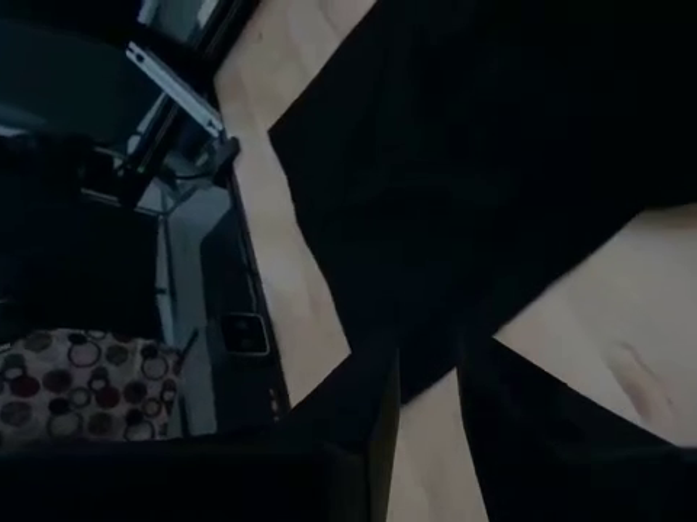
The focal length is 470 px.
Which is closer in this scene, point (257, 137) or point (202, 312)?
point (257, 137)

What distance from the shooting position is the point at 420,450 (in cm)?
29.2

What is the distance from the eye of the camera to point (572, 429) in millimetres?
58

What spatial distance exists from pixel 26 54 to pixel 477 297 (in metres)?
1.708

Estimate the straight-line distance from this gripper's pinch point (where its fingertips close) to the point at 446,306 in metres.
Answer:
0.197

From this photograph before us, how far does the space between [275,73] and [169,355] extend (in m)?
2.203

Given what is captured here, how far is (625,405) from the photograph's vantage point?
0.210 m

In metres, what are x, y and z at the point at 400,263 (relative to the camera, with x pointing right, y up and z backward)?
(0.038, -0.002, -0.337)

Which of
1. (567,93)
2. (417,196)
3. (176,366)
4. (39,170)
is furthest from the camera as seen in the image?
(176,366)

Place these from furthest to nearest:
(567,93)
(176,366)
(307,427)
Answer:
(176,366) > (567,93) > (307,427)

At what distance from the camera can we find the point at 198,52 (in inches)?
26.34

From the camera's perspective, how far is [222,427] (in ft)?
6.711

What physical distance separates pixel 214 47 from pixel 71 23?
16.4 cm

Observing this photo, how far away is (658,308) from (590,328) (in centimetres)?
3.3

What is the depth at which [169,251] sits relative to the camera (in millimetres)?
2938

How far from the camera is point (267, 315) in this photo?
45.1 cm

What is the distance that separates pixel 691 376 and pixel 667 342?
0.017m

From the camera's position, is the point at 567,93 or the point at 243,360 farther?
the point at 243,360

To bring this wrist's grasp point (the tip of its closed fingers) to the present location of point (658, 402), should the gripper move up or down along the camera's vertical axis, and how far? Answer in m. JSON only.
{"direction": "down", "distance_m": 0.045}

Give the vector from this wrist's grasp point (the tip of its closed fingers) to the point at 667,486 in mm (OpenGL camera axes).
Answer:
(9, -1, 69)

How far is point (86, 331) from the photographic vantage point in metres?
2.277

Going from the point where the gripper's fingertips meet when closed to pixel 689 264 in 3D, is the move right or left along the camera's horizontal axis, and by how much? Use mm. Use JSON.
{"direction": "right", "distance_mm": 137}

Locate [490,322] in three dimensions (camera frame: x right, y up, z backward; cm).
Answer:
(8.4, -3.7, -27.3)

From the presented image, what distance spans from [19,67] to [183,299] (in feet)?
4.647

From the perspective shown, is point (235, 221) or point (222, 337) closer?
point (222, 337)

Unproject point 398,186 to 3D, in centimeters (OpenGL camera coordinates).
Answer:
(3.8, 5.6, -35.4)

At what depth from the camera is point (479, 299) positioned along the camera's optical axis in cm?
28.1
